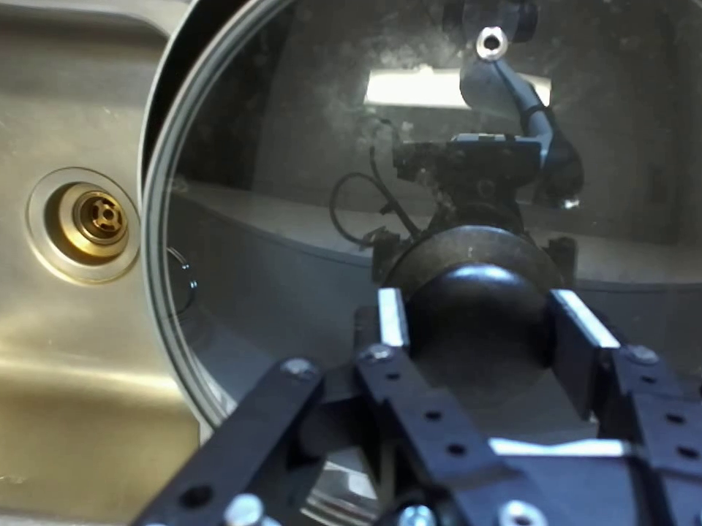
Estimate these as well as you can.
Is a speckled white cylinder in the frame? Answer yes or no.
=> No
